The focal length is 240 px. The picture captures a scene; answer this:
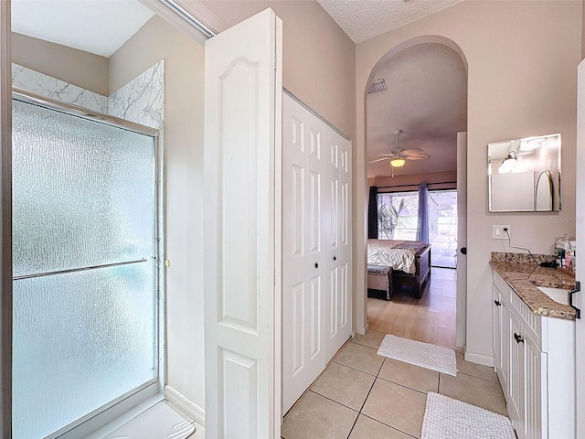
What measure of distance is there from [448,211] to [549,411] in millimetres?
7094

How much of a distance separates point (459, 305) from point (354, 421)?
1567mm

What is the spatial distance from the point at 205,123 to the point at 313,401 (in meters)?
1.86

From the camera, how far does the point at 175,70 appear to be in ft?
5.48

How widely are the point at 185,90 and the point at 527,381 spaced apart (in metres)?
2.47

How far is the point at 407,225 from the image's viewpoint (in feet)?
24.8

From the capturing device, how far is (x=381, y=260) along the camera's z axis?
4035 millimetres

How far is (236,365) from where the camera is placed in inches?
42.8

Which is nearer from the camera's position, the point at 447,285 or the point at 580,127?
the point at 580,127

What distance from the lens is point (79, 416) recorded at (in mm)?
1503

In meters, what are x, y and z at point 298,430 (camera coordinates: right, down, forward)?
(0.04, 1.26, 1.45)

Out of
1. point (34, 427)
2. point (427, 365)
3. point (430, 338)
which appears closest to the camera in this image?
point (34, 427)

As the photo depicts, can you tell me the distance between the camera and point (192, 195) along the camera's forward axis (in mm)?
1581

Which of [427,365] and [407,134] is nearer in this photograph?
[427,365]

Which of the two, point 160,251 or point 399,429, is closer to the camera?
point 399,429

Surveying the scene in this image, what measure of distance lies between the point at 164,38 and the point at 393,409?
119 inches

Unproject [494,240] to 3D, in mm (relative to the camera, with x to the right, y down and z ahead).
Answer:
(1702, 174, 2059)

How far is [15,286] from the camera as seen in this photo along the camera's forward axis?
1283 mm

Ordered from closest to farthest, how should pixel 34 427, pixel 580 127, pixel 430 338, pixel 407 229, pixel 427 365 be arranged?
pixel 580 127 → pixel 34 427 → pixel 427 365 → pixel 430 338 → pixel 407 229

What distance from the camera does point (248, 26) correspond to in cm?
103

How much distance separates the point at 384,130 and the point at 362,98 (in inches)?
87.7

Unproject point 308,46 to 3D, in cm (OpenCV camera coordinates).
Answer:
(12, -131, 184)

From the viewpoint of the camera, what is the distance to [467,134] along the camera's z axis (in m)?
2.16
